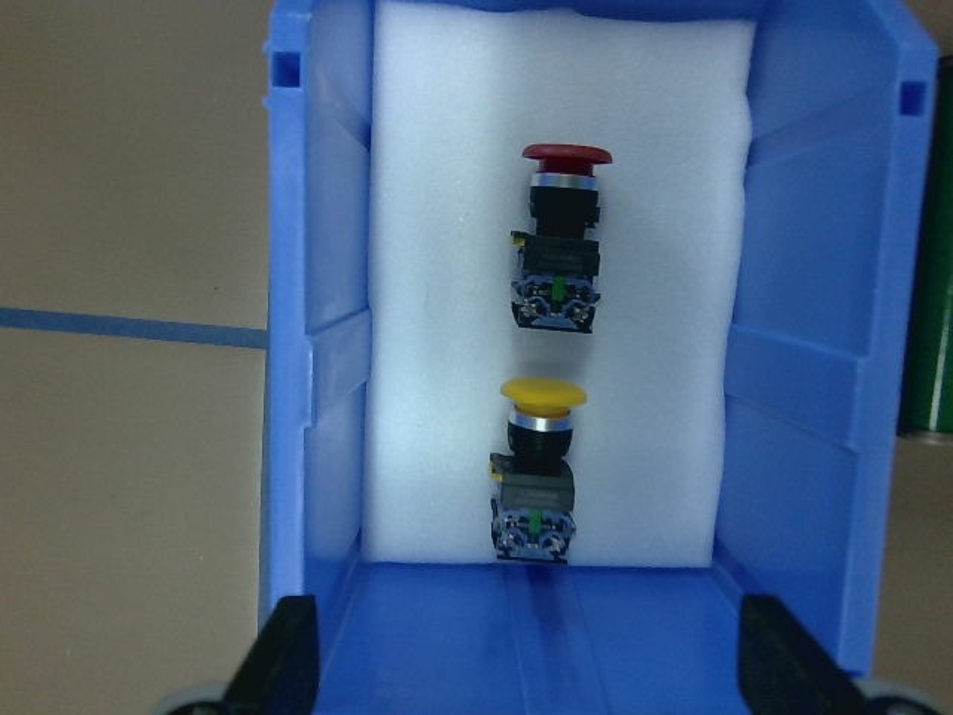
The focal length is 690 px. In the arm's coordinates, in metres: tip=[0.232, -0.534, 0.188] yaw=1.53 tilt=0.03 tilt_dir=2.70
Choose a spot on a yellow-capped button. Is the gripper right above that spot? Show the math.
Yellow-capped button: pixel (538, 395)
Where the gripper would land: (507, 461)
Error right in the image ≈ 0.013 m
Error up in the image ≈ 0.031 m
Image right, in the arm's axes = (cos(yaw), sin(yaw)) = (cos(1.53), sin(1.53)) = (0.041, 0.999)
Image up, in the arm's axes = (-sin(yaw), cos(yaw)) = (-0.999, 0.041)
Move = error right · image right + error up · image up = 0.013 · (0.041, 0.999) + 0.031 · (-0.999, 0.041) = (-0.030, 0.014) m
Target = tip + move = (0.232, -0.534) + (-0.030, 0.014) = (0.202, -0.520) m
Length of the move = √((-0.030)² + 0.014²) = 0.033 m
Lined up (within 0.02 m)? 0.033 ≥ 0.02, so no
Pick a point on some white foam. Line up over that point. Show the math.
White foam: pixel (474, 85)
Where the gripper would land: (507, 461)
Error right in the image ≈ -0.011 m
Error up in the image ≈ 0.168 m
Image right, in the arm's axes = (cos(yaw), sin(yaw)) = (cos(1.53), sin(1.53)) = (0.041, 0.999)
Image up, in the arm's axes = (-sin(yaw), cos(yaw)) = (-0.999, 0.041)
Move = error right · image right + error up · image up = -0.011 · (0.041, 0.999) + 0.168 · (-0.999, 0.041) = (-0.168, -0.004) m
Target = tip + move = (0.232, -0.534) + (-0.168, -0.004) = (0.064, -0.538) m
Length of the move = √((-0.168)² + (-0.004)²) = 0.168 m
Lined up already (within 0.02 m)? 0.168 ≥ 0.02, so no
